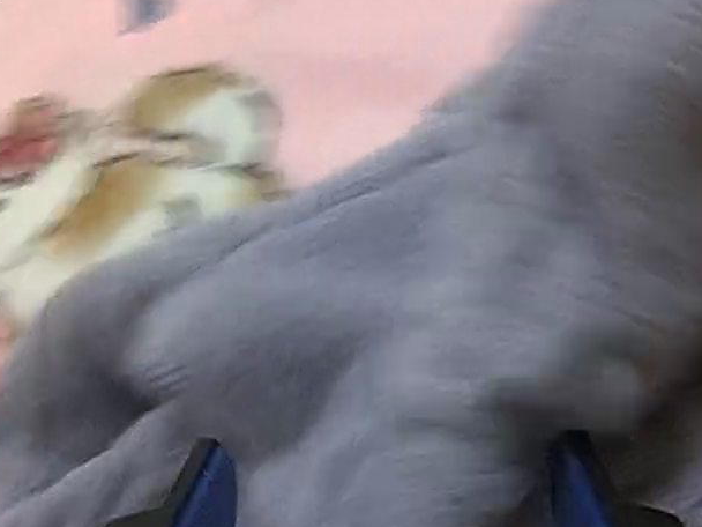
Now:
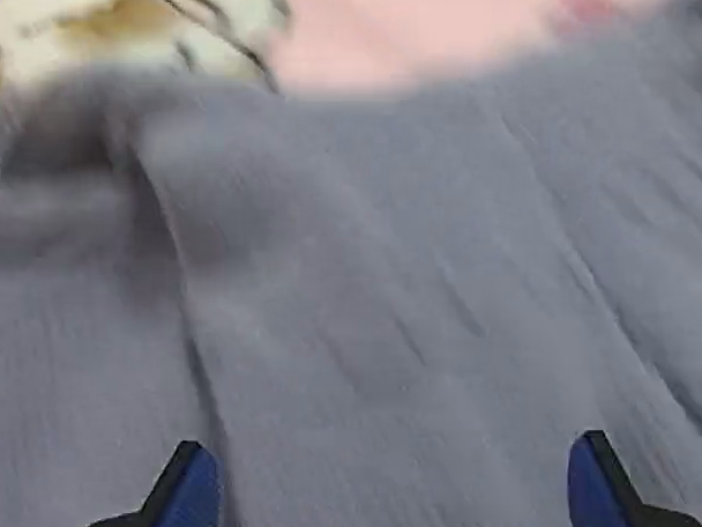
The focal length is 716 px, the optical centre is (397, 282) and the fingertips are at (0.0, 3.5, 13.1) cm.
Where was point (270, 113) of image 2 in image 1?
[262, 239]
